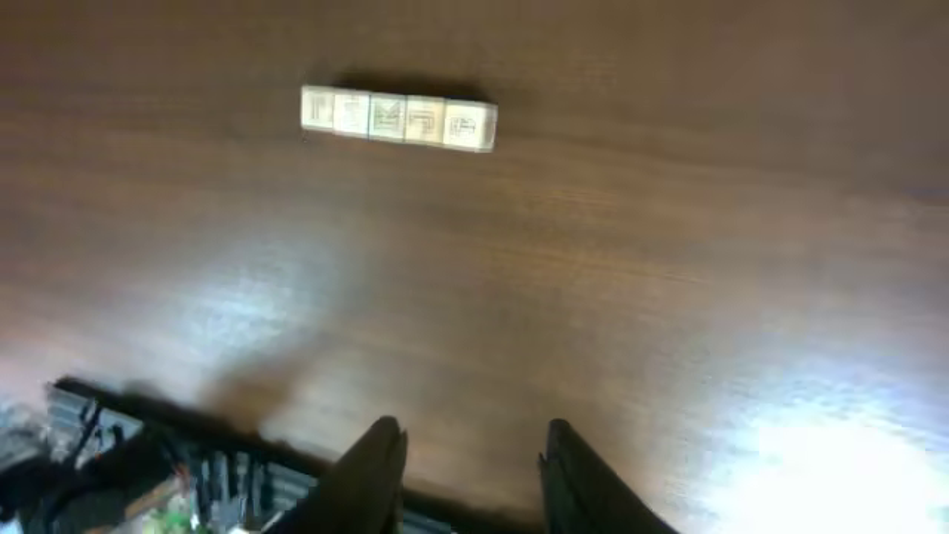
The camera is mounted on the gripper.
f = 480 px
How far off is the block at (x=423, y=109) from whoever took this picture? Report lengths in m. 0.342
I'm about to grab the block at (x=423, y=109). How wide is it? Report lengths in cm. 2.8
